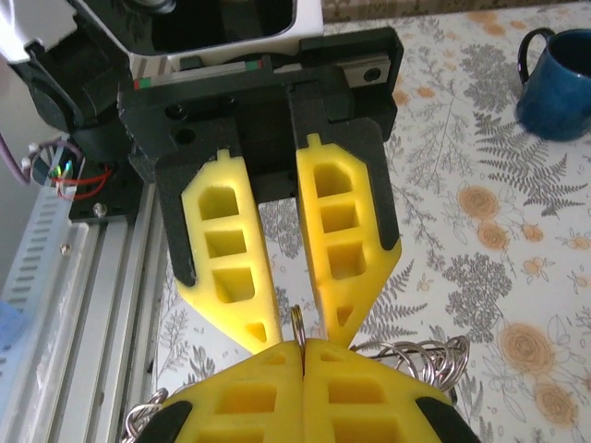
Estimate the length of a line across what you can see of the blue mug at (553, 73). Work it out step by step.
Real size ~ 11.3 cm
Edges: (553, 31), (553, 139)
Size in pixels = 139 - 31 = 108 px
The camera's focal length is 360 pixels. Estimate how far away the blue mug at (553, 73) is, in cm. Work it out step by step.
Distance from the camera = focal length * real size / size in pixels = 360 * 11.3 / 108 = 37.7 cm
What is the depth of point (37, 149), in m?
0.427
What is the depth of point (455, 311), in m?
0.312
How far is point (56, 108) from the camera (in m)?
0.316
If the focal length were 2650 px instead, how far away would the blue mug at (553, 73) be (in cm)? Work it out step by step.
Distance from the camera = focal length * real size / size in pixels = 2650 * 11.3 / 108 = 277.3 cm
